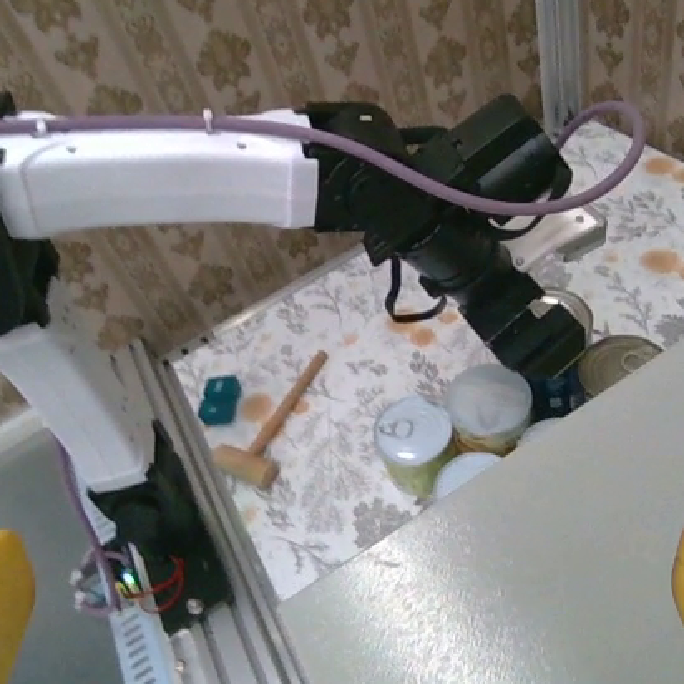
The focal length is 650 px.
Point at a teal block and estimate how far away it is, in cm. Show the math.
Location: (219, 397)
Endpoints: (214, 425), (226, 376)
Apparent size = sqrt((226 - 214)^2 + (425 - 376)^2) = 50 px
Real size: about 6.0 cm
Depth = focal length * real size / apparent size = 650 * 6.0 / 50 = 78.0 cm
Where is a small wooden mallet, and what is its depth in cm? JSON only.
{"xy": [274, 425], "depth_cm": 72.5}
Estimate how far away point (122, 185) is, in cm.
37.4
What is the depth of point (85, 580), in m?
0.660
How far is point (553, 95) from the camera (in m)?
0.992
